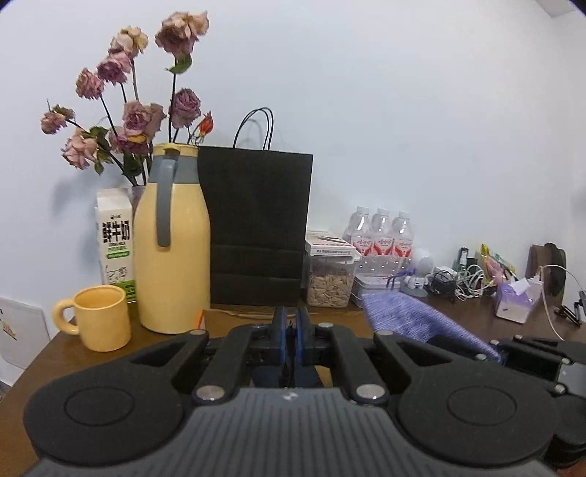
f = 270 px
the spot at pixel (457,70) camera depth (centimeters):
63.7
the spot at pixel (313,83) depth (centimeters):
59.8
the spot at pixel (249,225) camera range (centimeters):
54.9
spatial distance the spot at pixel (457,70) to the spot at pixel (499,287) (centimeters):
69.6
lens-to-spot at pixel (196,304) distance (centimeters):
43.2
